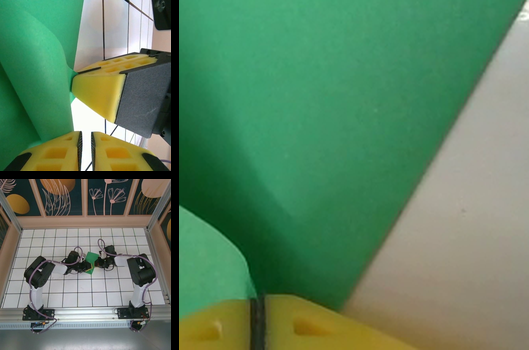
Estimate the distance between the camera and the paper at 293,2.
0.086 m
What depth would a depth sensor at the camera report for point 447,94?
0.080 m
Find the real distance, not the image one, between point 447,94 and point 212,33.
0.037 m
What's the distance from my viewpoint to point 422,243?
0.087 m
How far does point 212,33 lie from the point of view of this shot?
0.093 m
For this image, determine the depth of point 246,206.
0.099 m
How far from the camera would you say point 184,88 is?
0.098 m
